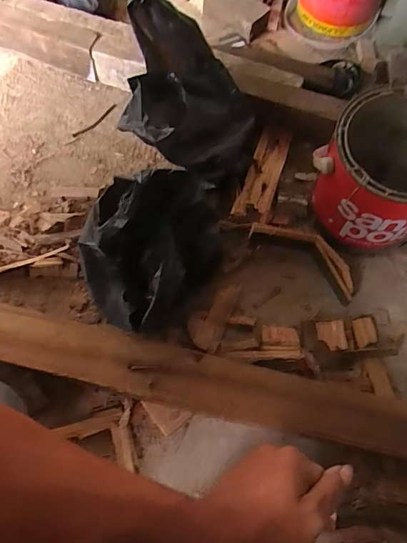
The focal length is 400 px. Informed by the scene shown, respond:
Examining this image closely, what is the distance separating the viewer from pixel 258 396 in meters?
0.428

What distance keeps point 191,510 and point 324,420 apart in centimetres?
21.1

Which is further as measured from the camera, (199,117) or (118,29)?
(118,29)

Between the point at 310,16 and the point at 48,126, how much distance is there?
52.0cm

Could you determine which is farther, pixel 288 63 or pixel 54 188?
pixel 288 63

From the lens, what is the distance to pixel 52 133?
622mm

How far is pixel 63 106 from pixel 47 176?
140mm

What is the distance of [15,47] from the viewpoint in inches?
26.44

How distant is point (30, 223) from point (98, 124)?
207 millimetres

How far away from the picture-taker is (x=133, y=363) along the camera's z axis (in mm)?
435

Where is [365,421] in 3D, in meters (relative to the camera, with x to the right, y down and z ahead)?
(0.169, 0.157, 0.418)

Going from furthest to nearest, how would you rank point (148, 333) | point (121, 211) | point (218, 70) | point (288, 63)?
point (288, 63)
point (218, 70)
point (148, 333)
point (121, 211)

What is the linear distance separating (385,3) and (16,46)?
66.1 cm

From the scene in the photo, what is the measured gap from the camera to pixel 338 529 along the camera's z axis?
42.0 centimetres

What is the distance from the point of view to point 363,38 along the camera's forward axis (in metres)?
0.742

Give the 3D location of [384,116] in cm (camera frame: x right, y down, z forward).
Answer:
(22.1, -18.9, 48.7)

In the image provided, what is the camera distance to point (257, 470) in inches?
11.80

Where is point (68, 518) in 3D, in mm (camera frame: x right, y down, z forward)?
(-73, 135, 218)

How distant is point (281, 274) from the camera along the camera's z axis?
535 mm

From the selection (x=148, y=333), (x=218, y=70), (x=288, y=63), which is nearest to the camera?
(x=148, y=333)

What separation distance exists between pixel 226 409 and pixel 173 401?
5.8cm

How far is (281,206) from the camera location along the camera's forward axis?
574 millimetres

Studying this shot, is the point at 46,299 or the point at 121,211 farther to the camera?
the point at 46,299
